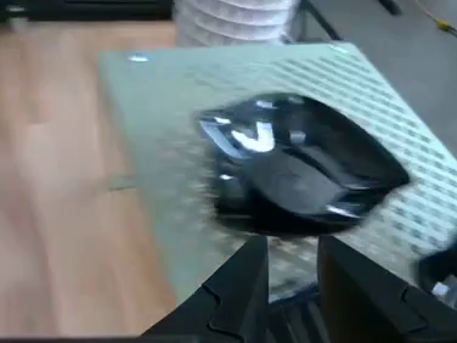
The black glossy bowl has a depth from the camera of 19.9 centimetres.
